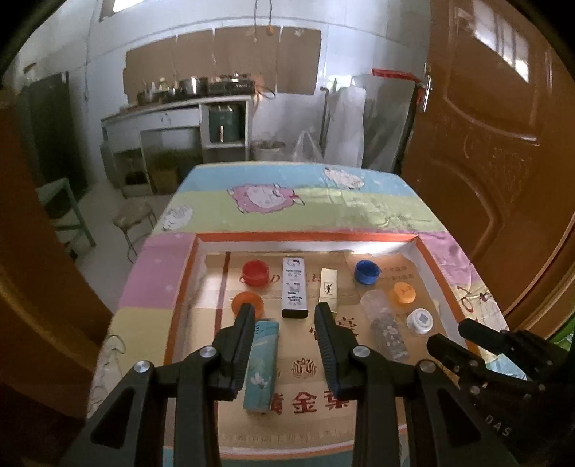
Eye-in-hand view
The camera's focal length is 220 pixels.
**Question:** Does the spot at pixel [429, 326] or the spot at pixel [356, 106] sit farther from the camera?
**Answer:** spot at pixel [356, 106]

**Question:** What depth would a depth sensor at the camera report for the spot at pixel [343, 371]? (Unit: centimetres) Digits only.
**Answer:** 6.8

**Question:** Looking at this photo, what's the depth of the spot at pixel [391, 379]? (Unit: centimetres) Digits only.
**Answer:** 5.8

